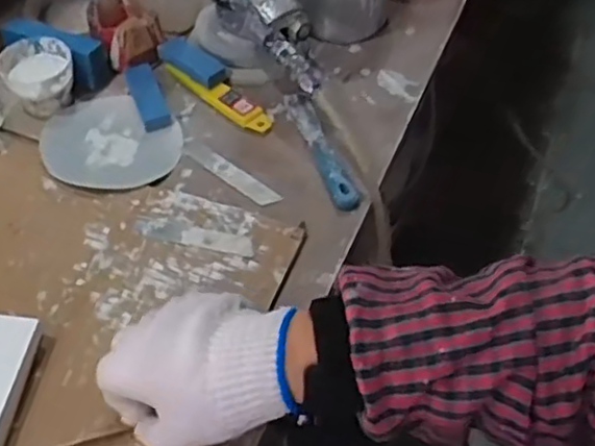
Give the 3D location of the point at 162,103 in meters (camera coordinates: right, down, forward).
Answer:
(-0.122, -0.108, 0.625)

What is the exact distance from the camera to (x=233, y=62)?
0.659 meters

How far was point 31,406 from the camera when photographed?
0.451 meters

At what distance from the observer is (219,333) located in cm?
38.8

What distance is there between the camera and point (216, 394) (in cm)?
37.1

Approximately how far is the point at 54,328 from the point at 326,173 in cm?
24.6

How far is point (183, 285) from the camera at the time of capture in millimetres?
516

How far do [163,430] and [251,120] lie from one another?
31.0 cm

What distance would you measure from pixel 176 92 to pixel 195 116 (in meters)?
0.034

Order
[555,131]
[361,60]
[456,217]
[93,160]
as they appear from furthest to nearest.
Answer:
[456,217]
[555,131]
[361,60]
[93,160]

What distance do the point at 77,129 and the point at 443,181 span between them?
193.7cm

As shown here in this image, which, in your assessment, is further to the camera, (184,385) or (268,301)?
(268,301)

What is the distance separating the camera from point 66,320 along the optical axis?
0.497 m

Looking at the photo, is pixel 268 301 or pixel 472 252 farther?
pixel 472 252

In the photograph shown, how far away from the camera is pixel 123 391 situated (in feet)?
1.338

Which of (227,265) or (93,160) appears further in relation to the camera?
(93,160)

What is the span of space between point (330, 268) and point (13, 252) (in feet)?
0.795

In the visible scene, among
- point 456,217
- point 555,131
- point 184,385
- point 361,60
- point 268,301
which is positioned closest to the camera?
point 184,385

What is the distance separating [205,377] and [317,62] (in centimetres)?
38.8

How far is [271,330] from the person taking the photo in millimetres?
391

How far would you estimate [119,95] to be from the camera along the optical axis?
2.102ft

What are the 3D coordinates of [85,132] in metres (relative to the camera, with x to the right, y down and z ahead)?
(-0.186, -0.079, 0.609)

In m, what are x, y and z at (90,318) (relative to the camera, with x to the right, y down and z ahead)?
(-0.149, 0.069, 0.499)
